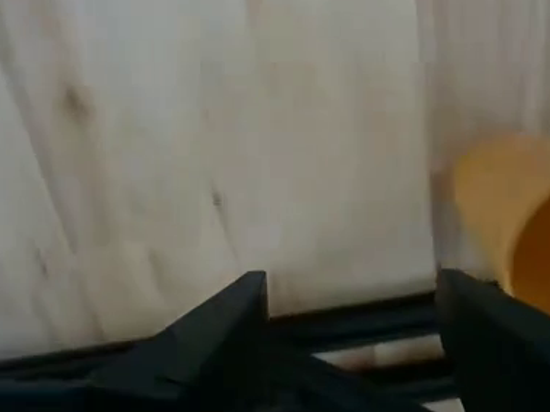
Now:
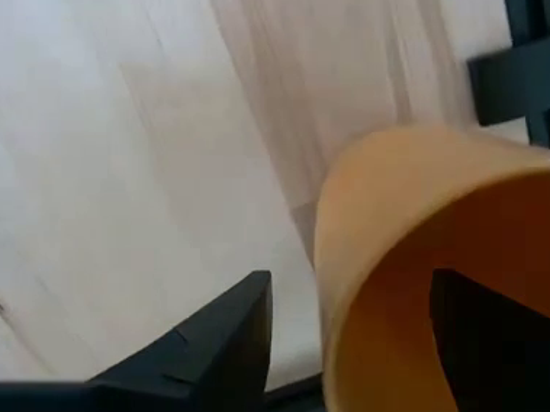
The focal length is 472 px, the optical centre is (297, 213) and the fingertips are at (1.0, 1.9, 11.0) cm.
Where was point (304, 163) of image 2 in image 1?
[444, 146]
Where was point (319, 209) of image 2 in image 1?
[457, 177]
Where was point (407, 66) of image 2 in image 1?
[527, 98]
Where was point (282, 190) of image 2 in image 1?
[426, 160]
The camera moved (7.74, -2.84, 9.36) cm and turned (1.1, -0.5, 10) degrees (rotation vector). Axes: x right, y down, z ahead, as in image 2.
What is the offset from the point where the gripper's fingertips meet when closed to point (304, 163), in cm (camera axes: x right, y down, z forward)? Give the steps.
In image 1: (444, 146)
Lens distortion: small
Corrected for the turn = (444, 146) rotated by (-1.1, 0.5, -10) degrees = (435, 130)
Parallax in x = 435 - 304 = 131 px
Pixels from centre = 435 - 297 = 138 px
Depth = (focal length * move right - pixels from centre * move ahead) / parallax = (472 * 7.74 - 138 * 9.36) / 131 = (3653.28 - 1291.68) / 131 = 2361.6 / 131 = 18.0 cm
Right of the camera = (x - centre x) * depth / focal length = (304 - 297) * 18.0 / 472 = 0.3 cm
Down from the camera = (y - centre y) * depth / focal length = (163 - 213) * 18.0 / 472 = -1.9 cm
From the fingertips = (right, down, depth) - fingertips = (0.3, -1.9, 18.0) - (1.0, 1.9, 11.0) = (-0.7, -3.8, 7.0) cm
Between the fingers? no
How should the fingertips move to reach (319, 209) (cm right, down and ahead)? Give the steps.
In image 1: (457, 177)
Lens distortion: small
Corrected for the turn = (457, 177) rotated by (-1.1, 0.5, -10) degrees = (453, 158)
Parallax in x = 453 - 319 = 134 px
Pixels from centre = 453 - 297 = 156 px
Depth = (focal length * move right - pixels from centre * move ahead) / parallax = (472 * 7.74 - 156 * 9.36) / 134 = (3653.28 - 1460.16) / 134 = 2193.12 / 134 = 16.4 cm
Right of the camera = (x - centre x) * depth / focal length = (319 - 297) * 16.4 / 472 = 0.8 cm
Down from the camera = (y - centre y) * depth / focal length = (209 - 213) * 16.4 / 472 = -0.1 cm
From the fingertips = (right, down, depth) - fingertips = (0.8, -0.1, 16.4) - (1.0, 1.9, 11.0) = (-0.2, -2.0, 5.4) cm
Between the fingers? no
